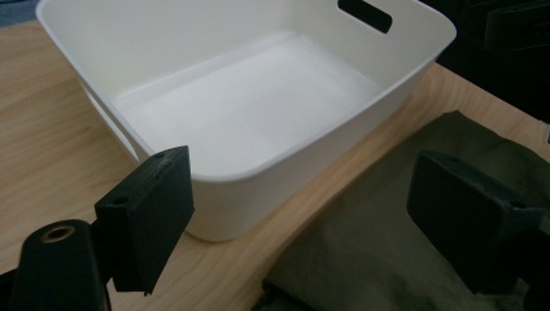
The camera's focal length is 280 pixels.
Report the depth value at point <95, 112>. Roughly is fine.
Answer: 25 centimeters
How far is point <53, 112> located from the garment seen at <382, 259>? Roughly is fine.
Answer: 29 centimeters
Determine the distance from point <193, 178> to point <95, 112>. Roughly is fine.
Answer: 21 centimeters
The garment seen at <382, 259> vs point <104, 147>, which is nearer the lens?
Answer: the garment seen at <382, 259>
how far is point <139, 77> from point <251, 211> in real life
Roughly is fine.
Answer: 18 centimeters
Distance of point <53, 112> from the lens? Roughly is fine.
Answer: 25 centimeters
